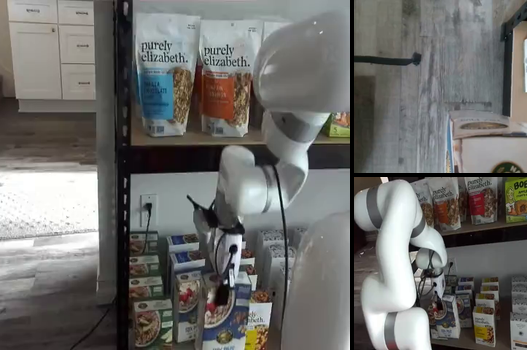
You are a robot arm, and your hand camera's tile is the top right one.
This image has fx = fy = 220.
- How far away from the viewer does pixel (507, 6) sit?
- 613 millimetres
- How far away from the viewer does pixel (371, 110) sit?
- 589 millimetres
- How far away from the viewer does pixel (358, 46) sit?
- 602 millimetres
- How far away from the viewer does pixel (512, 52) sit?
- 525 millimetres
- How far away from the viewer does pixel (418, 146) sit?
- 582 millimetres
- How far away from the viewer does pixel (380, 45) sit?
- 601 millimetres
